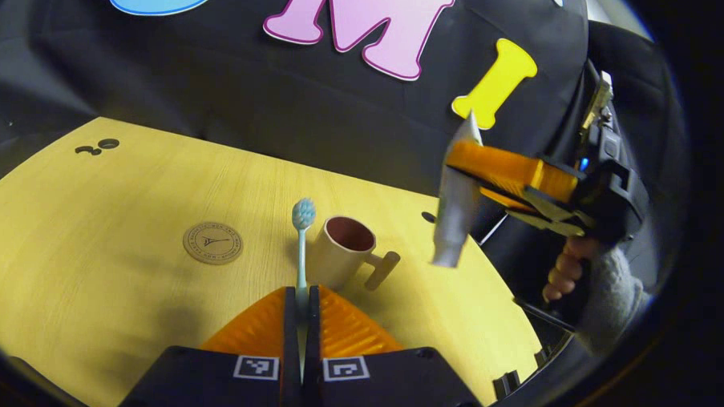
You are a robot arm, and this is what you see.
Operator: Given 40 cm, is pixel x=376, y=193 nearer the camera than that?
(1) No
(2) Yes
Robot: 1
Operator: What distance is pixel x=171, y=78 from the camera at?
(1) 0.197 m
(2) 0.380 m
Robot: 2
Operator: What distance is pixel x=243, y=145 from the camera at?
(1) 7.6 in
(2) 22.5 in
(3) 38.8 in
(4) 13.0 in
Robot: 2
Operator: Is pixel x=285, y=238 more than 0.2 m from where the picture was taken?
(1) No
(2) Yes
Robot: 2
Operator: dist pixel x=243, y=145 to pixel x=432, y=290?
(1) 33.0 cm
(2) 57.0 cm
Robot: 2
